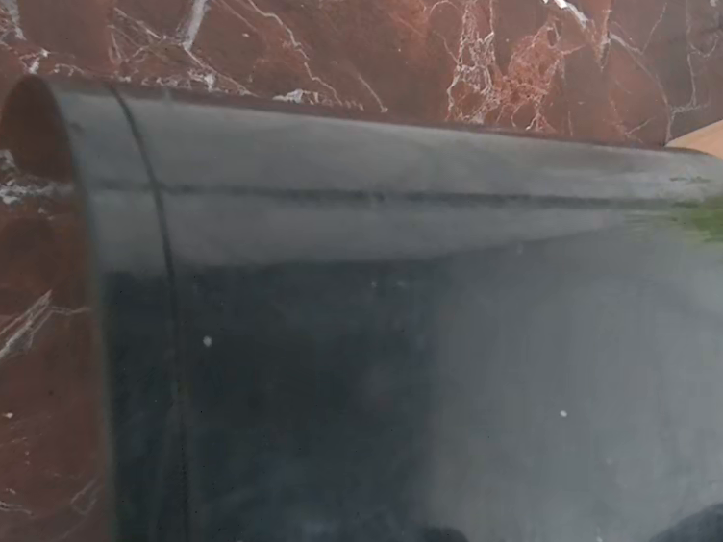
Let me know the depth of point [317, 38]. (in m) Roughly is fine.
~0.32 m
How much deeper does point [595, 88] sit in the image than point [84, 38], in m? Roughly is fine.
~0.24 m
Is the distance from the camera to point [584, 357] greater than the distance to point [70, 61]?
nope
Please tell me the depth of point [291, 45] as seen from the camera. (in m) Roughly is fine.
~0.31 m
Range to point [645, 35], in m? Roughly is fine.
~0.53 m
